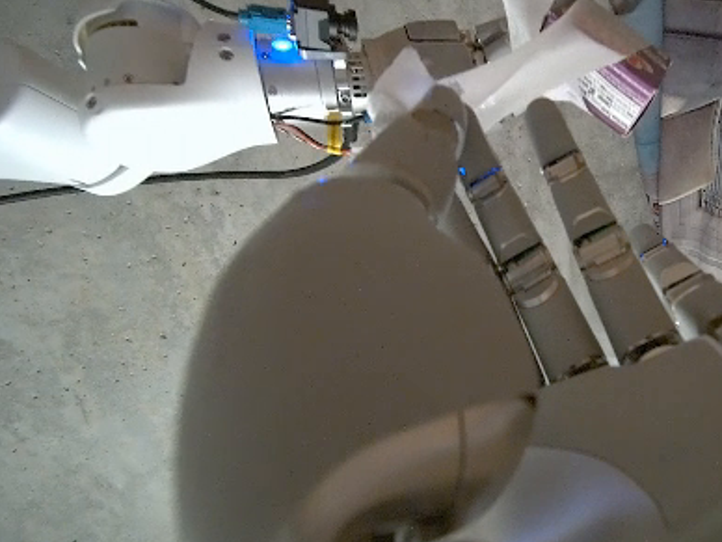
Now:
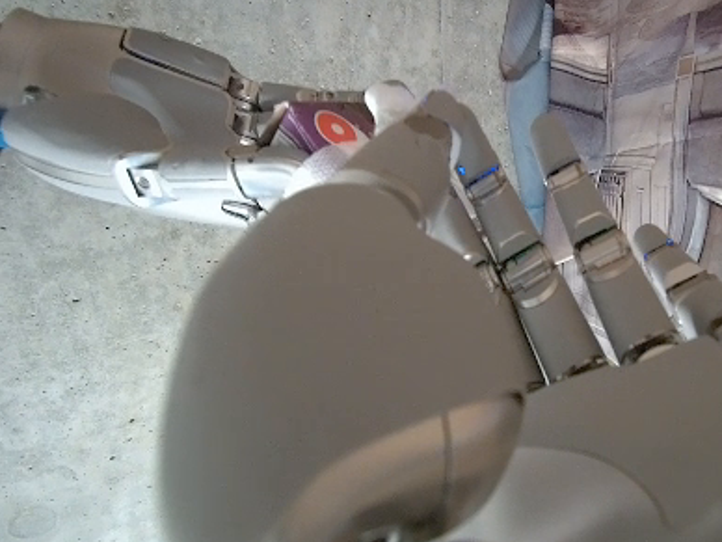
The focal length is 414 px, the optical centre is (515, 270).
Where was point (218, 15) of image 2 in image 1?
[364, 5]
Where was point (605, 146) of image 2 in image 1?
out of view
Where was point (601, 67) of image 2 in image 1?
out of view
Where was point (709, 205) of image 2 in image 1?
out of view
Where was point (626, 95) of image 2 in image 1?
out of view
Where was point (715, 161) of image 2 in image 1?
out of view
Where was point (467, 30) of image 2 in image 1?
out of view
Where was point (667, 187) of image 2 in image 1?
out of view
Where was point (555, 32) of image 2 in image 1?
out of view
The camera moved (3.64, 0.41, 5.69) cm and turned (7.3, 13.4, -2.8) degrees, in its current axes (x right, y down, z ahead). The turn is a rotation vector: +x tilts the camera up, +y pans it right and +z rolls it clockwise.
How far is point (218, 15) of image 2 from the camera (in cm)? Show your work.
Match in image 1: (364, 5)
Lens distortion: small, but non-square pixels can throw off triangulation
Estimated depth ≈ 56.6 cm
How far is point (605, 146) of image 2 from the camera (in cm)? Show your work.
Match in image 1: out of view, so can't triangulate
Estimated depth ≈ 72.3 cm
